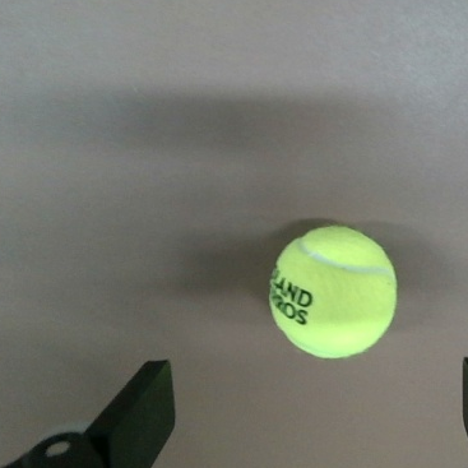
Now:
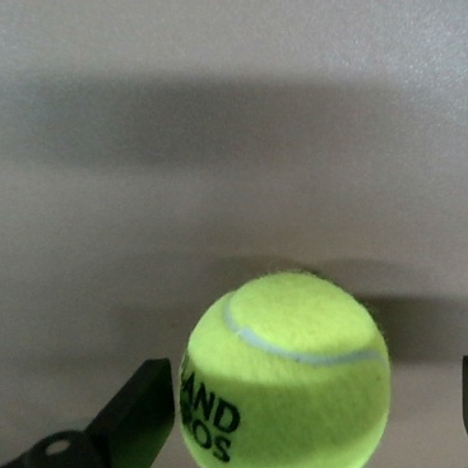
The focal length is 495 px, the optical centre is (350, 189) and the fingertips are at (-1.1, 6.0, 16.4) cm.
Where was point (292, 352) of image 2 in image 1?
[341, 264]
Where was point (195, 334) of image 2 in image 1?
[282, 257]
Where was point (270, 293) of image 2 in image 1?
[327, 234]
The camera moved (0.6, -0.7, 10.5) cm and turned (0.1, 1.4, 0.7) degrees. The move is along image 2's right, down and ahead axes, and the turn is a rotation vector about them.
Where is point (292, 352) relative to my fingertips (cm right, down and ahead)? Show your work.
In image 1: (341, 264)
Lens distortion: small
Corrected for the turn = (341, 264) rotated by (-0.1, -1.4, -0.7) degrees = (330, 265)
Shift in y = 265 - 352 = -87 px
Pixels from centre = 265 - 189 = 76 px
Depth = (focal length × move down - pixels from centre × move ahead) / shift = (495 × (-0.7) - 76 × 10.5) / (-87) = (-346.5 - 798) / (-87) = -1144.5 / (-87) = 13.2 cm
Right of the camera = (x - centre x) × depth / focal length = (292 - 350) × 13.2 / 495 = -1.5 cm
Down from the camera = (y - centre y) × depth / focal length = (352 - 189) × 13.2 / 495 = 4.3 cm
Offset = (right, down, depth) - fingertips = (-1.5, 4.3, 13.2) - (-1.1, 6.0, 16.4) = (-0.4, -1.7, -3.2) cm
Between the fingers? no
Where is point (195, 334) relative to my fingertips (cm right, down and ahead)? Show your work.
In image 1: (282, 257)
Lens distortion: small
Corrected for the turn = (282, 257) rotated by (-0.1, -1.4, -0.7) degrees = (270, 259)
Shift in x = 270 - 195 = 75 px
Pixels from centre = 270 - 350 = -80 px
Depth = (focal length × move right - pixels from centre × move ahead) / shift = (495 × 0.6 - (-80) × 10.5) / 75 = (297 - (-840)) / 75 = 1137 / 75 = 15.2 cm
Right of the camera = (x - centre x) × depth / focal length = (195 - 350) × 15.2 / 495 = -4.8 cm
Down from the camera = (y - centre y) × depth / focal length = (334 - 189) × 15.2 / 495 = 4.5 cm
Offset = (right, down, depth) - fingertips = (-4.8, 4.5, 15.2) - (-1.1, 6.0, 16.4) = (-3.7, -1.5, -1.2) cm
Between the fingers? maybe
